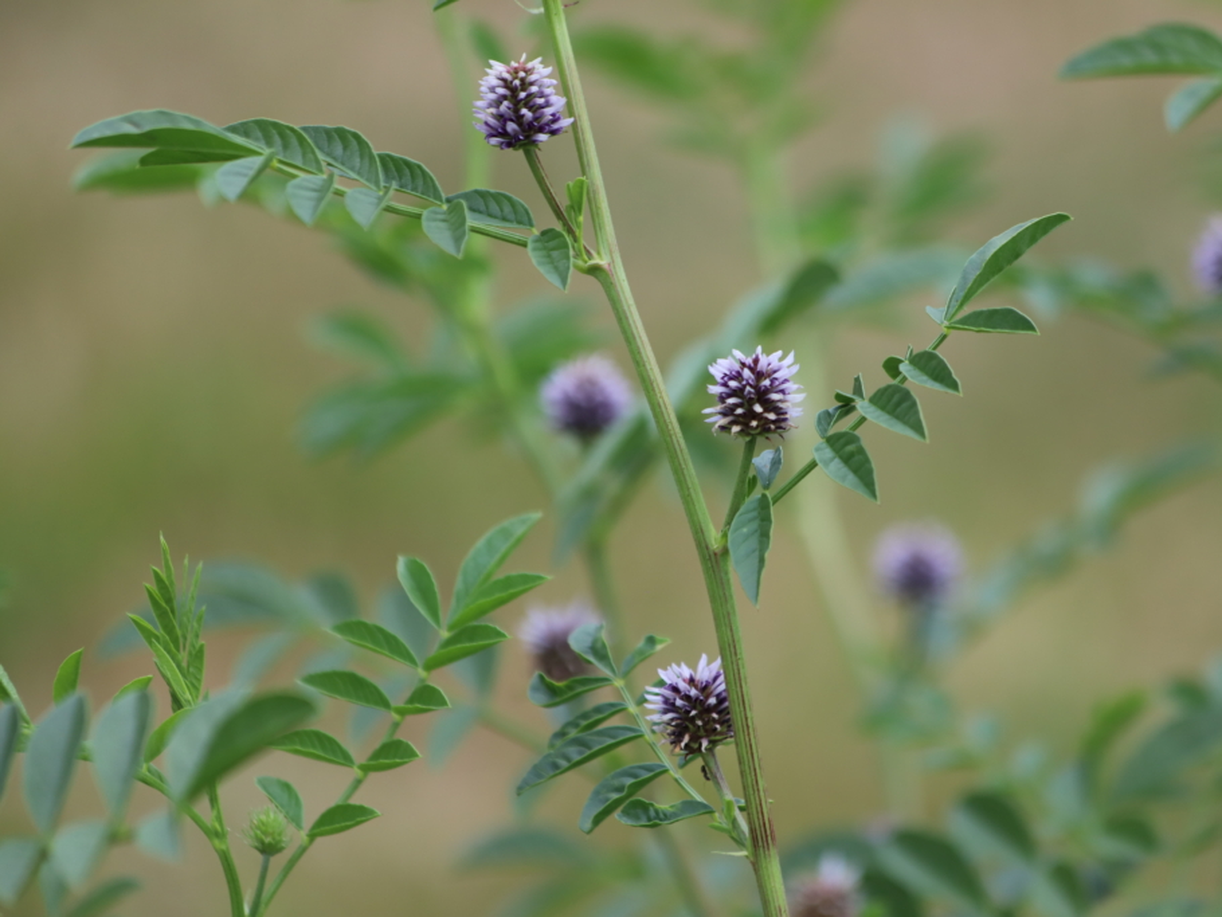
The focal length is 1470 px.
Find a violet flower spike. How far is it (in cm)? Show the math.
Pixel: (754, 394)
Endpoints: (702, 411), (795, 383)
Size in pixels = √((795 - 702)² + (411 - 383)²) = 97 px
True size ≈ 2.3 cm
Depth = focal length × true size / size in pixels = 1470 × 2.3 / 97 = 34.9 cm
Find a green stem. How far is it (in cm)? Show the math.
Pixel: (549, 191)
Endpoints: (525, 148), (575, 243)
Size in pixels = √((575 - 525)² + (243 - 148)²) = 107 px
True size ≈ 2.6 cm
Depth = focal length × true size / size in pixels = 1470 × 2.6 / 107 = 35.7 cm
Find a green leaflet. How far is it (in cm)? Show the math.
Pixel: (751, 541)
Endpoints: (749, 599), (755, 494)
Size in pixels = √((755 - 749)² + (599 - 494)²) = 105 px
True size ≈ 2.4 cm
Depth = focal length × true size / size in pixels = 1470 × 2.4 / 105 = 33.6 cm
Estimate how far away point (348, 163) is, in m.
0.370
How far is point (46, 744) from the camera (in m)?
0.305
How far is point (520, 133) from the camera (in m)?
0.353
